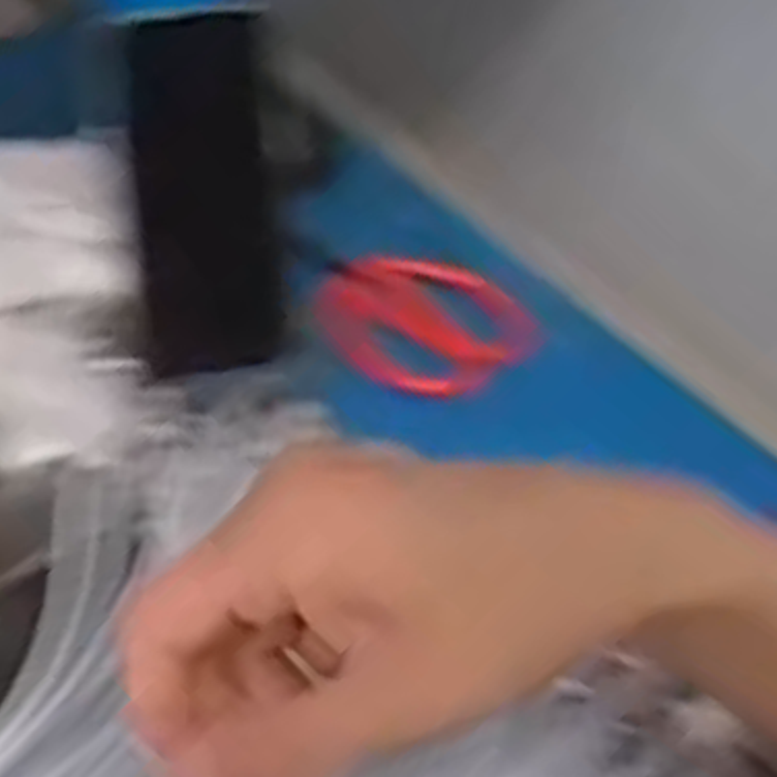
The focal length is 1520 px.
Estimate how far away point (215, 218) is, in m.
0.60
